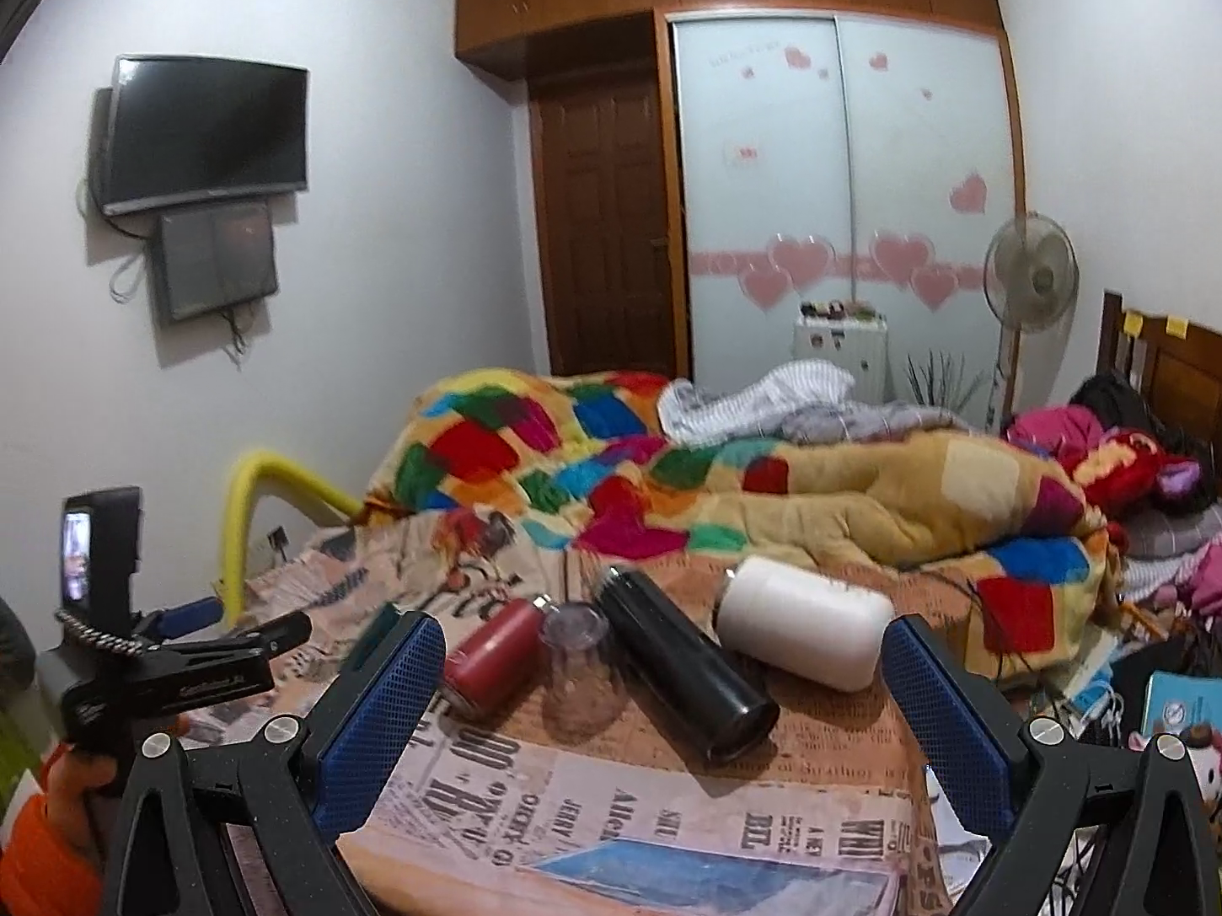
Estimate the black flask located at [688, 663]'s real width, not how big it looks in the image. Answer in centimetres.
Approximately 6.0 cm.
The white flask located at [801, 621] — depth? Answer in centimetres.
Maybe 37.2 cm.
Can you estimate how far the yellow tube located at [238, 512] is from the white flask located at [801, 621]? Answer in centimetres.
Best guess: 142.2 cm.
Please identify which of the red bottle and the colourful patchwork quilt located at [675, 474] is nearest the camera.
Going with the red bottle.
